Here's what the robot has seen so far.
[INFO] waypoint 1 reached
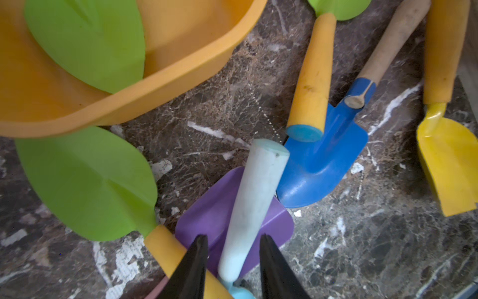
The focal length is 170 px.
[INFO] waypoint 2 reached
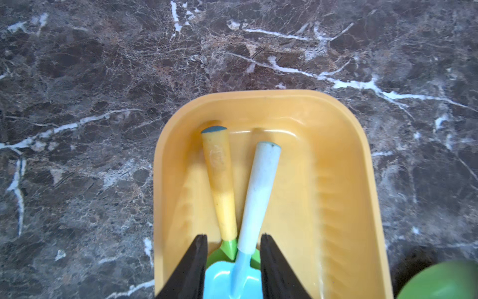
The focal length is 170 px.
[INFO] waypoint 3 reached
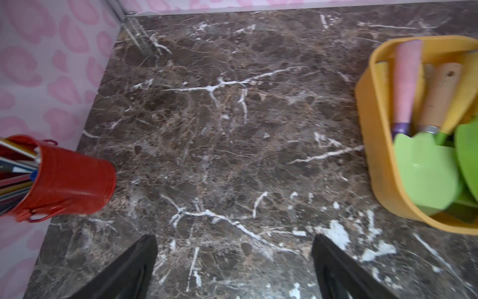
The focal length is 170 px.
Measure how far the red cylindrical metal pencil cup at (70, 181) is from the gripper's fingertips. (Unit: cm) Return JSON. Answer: {"result_cm": 26}
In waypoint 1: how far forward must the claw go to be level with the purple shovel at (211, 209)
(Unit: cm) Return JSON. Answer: {"result_cm": 3}
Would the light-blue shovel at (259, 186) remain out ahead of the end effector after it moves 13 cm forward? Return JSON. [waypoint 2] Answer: {"result": false}
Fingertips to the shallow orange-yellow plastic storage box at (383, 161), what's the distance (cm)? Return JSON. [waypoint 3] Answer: {"result_cm": 23}
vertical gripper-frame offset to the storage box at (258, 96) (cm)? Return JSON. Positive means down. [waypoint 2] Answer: {"down_cm": -6}
